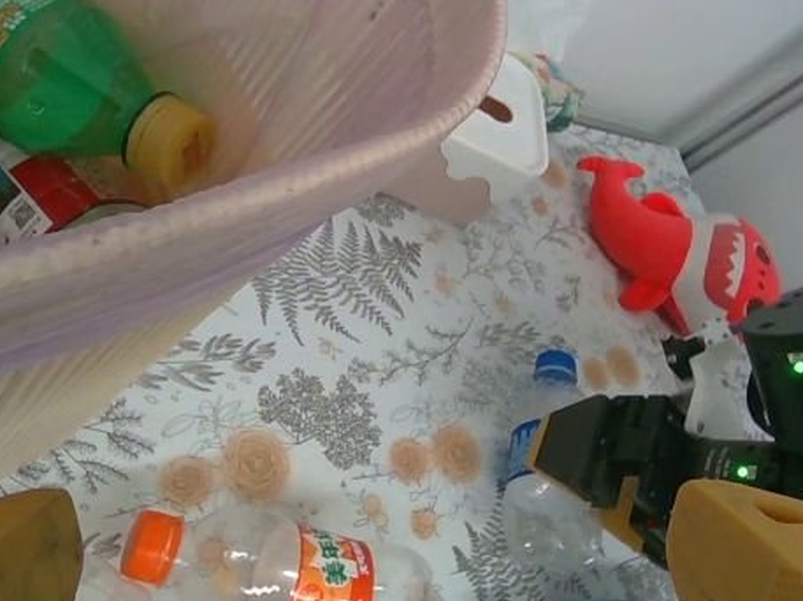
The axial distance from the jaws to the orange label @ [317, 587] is 15.5 cm.
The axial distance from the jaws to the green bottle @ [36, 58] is 17.5 cm.
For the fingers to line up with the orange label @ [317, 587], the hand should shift 2.3 cm left.
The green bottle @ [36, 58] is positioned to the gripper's left.
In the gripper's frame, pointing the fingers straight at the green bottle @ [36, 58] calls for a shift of 11.6 cm left and 3.3 cm up.
